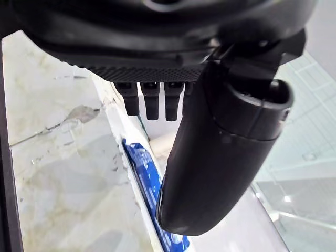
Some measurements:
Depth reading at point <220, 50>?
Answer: 4.9 cm
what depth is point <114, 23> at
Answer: 4.3 cm
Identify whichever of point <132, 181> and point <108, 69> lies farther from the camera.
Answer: point <132, 181>
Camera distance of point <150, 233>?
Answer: 17.4 cm
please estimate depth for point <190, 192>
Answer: 6.7 cm
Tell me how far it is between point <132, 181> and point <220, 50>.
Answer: 18.3 cm
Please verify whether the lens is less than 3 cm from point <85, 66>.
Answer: no
